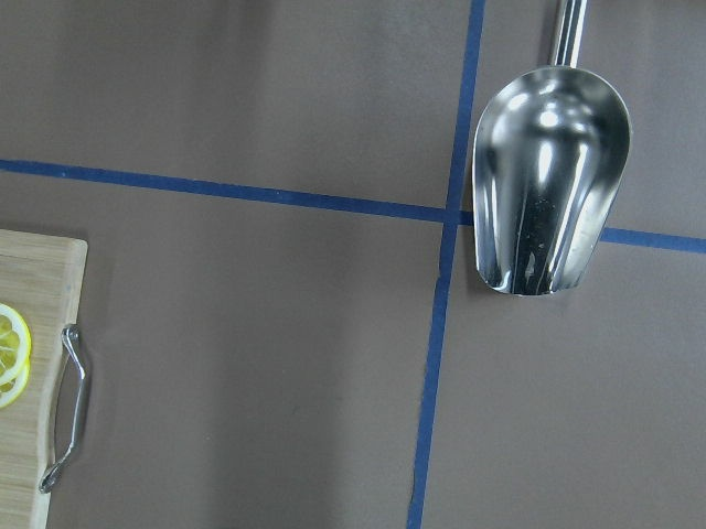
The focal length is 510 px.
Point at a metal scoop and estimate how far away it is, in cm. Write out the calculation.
Pixel: (553, 135)
Endpoints: (477, 126), (622, 169)
Size in the image = √((622 − 477)² + (169 − 126)²) = 151 px
Actual size ≈ 9.7 cm
Depth = focal length × actual size / size in the image = 510 × 9.7 / 151 = 32.8 cm
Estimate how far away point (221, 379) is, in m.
0.369
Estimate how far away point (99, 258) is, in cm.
37.8
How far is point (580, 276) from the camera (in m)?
0.341
